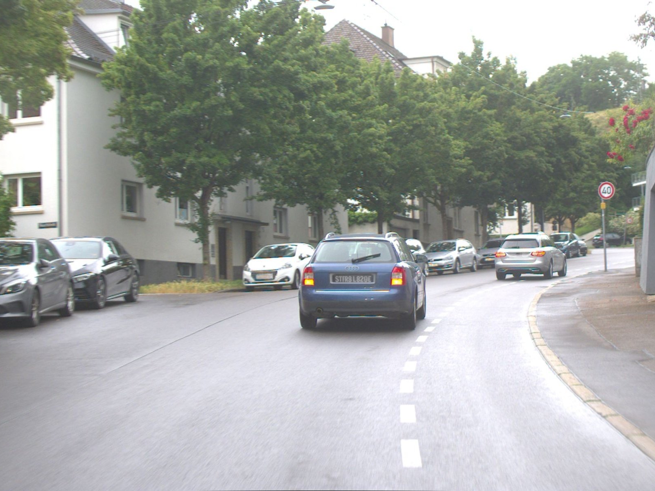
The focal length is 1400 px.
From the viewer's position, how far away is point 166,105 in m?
41.4

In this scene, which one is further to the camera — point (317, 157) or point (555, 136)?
point (555, 136)

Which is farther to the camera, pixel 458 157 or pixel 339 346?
pixel 458 157

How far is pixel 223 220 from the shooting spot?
4462 cm

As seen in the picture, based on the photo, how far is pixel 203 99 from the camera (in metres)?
41.8

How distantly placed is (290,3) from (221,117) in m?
4.47

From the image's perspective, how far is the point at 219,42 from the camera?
137ft

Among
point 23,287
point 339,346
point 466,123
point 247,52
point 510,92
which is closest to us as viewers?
point 339,346

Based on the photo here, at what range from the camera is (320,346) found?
17.6 meters

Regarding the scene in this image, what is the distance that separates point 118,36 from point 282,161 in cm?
767

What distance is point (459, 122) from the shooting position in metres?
67.1

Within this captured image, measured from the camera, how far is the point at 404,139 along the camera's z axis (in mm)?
58834

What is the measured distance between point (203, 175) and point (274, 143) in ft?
15.0

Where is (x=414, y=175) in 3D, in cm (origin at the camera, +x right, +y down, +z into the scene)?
(385, -310, 6234)

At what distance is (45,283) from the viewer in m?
22.2

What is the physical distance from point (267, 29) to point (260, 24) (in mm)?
253

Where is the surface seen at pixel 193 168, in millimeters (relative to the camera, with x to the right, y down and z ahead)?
(-4068, -2303, 42328)

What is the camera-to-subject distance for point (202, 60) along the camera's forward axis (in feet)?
135

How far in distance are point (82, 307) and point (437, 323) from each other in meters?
6.91

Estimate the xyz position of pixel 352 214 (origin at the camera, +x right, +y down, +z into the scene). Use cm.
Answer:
(118, -143, 6520)

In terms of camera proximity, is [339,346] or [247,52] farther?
[247,52]

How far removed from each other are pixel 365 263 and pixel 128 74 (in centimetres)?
2459

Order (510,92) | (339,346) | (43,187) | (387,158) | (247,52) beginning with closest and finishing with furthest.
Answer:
(339,346) < (247,52) < (43,187) < (387,158) < (510,92)
